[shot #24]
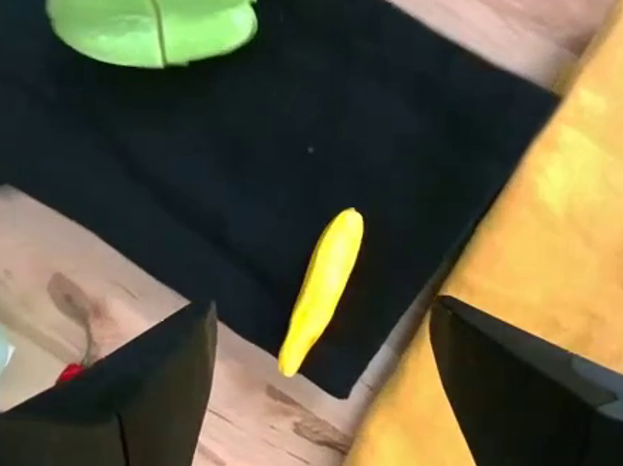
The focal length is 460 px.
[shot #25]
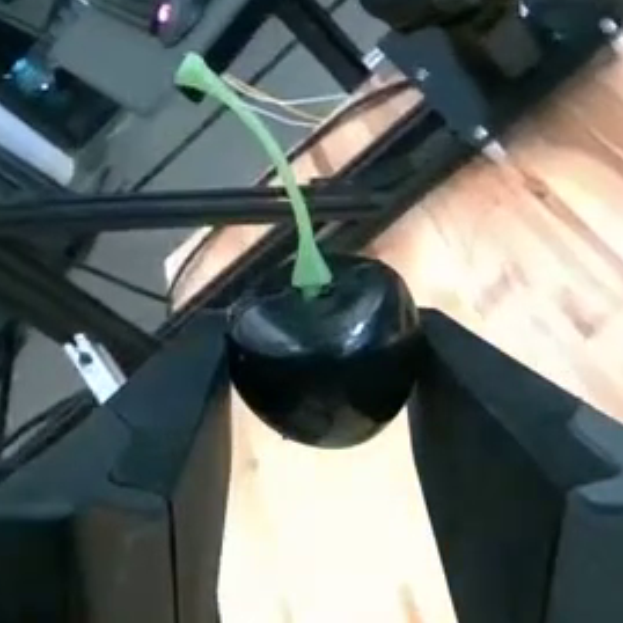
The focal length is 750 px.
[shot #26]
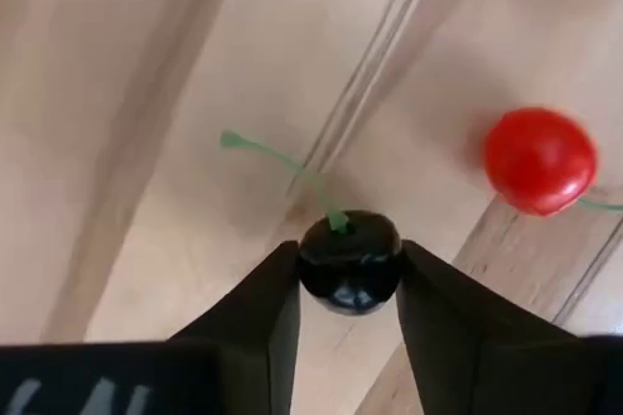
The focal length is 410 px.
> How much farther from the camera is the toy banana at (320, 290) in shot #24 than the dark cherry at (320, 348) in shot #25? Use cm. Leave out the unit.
7.6
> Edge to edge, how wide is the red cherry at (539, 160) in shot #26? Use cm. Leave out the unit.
2.5
